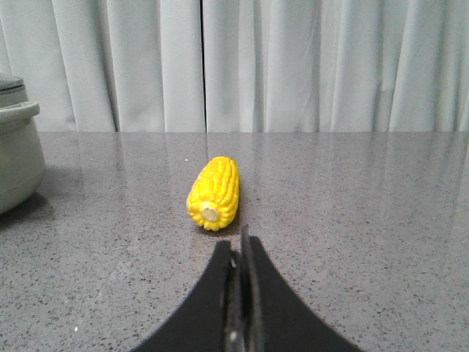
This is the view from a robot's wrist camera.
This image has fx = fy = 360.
**Question:** If you had to nudge the pot handle out of the gripper's reach, which direction, left or right, in the camera frame would you nudge it?
**Answer:** left

**Question:** If you stuck a marker halfway between the corn and the pot handle, which side of the marker would the pot handle be on, left or right?
**Answer:** left

**Question:** Scrolling through this picture from its lower end, which of the corn or the pot handle do you come across first?
**Answer:** the corn

**Question:** Were the photo printed and hung upside down on a wall, which of the corn or the pot handle would be seen nearer the ceiling?
**Answer:** the corn

